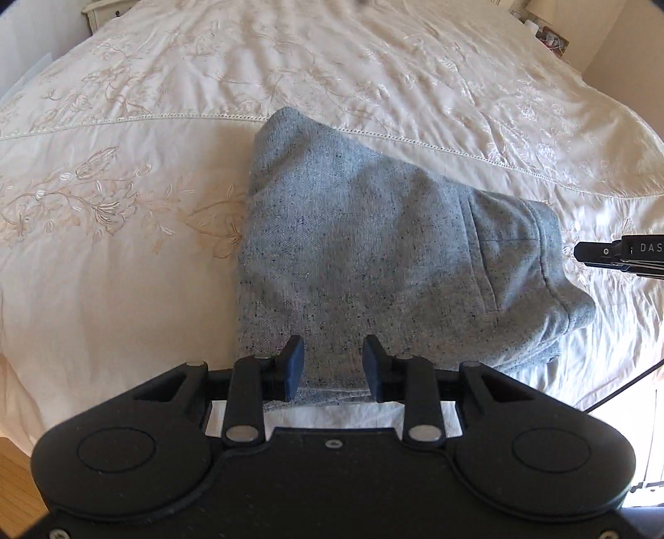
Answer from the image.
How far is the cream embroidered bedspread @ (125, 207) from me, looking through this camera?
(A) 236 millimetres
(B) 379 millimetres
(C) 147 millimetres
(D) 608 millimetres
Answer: A
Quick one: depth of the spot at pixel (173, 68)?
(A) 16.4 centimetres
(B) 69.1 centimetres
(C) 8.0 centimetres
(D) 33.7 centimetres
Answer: D
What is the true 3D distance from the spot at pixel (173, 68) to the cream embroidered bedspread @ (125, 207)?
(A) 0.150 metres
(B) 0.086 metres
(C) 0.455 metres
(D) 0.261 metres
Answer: D
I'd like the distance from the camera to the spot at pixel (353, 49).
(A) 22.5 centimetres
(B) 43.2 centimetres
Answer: B
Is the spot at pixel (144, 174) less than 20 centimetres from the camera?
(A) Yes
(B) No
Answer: B
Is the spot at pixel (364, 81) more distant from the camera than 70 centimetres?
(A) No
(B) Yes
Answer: A
